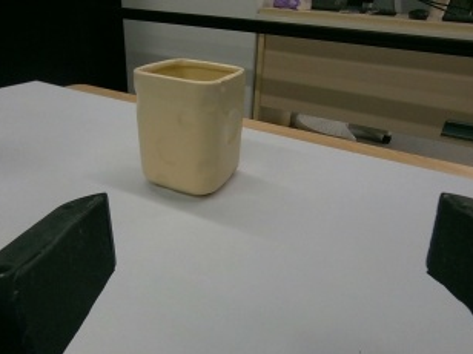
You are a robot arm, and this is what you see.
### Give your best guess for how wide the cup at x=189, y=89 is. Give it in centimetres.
Looks like 9.3 centimetres.

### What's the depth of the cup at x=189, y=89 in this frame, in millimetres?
I'd estimate 261 millimetres.

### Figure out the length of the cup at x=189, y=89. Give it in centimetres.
Somewhere around 13.5 centimetres.

